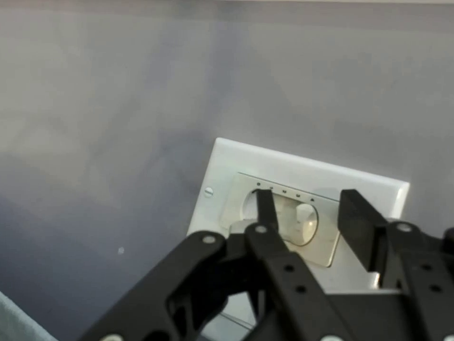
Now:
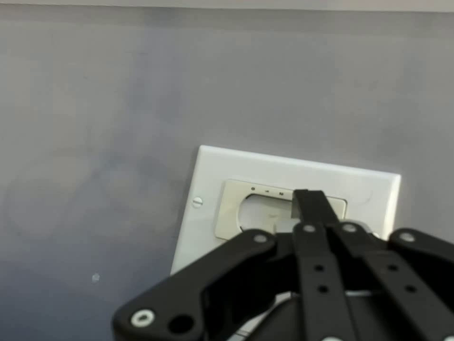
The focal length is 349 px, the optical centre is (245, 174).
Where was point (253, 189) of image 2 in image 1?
[258, 185]
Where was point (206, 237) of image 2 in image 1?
[213, 227]
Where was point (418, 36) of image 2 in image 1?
[445, 33]
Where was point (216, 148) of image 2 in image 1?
[232, 141]
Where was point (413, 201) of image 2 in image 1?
[418, 212]
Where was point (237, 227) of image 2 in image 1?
[241, 220]
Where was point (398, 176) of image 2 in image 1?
[406, 184]
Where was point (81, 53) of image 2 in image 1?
[121, 43]
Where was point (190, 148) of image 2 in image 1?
[208, 139]
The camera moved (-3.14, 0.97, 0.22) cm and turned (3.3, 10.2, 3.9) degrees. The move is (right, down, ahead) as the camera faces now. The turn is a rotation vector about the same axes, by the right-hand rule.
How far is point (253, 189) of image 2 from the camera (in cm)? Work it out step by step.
In image 1: (258, 185)
Lens distortion: small
Without the rotation = (258, 185) rotated by (-3.3, -10.2, -3.9) degrees = (197, 207)
Parallax in x = 197 - 253 = -56 px
Pixels from centre = 197 - 245 = -48 px
Depth = (focal length * move right - pixels from centre * move ahead) / parallax = (349 * (-3.14) - (-48) * 0.22) / (-56) = (-1095.86 - (-10.56)) / (-56) = -1085.3 / (-56) = 19.4 cm
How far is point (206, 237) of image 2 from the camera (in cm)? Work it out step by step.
In image 1: (213, 227)
Lens distortion: small
Without the rotation = (213, 227) rotated by (-3.3, -10.2, -3.9) degrees = (153, 254)
Parallax in x = 153 - 206 = -53 px
Pixels from centre = 153 - 245 = -92 px
Depth = (focal length * move right - pixels from centre * move ahead) / parallax = (349 * (-3.14) - (-92) * 0.22) / (-53) = (-1095.86 - (-20.24)) / (-53) = -1075.62 / (-53) = 20.3 cm
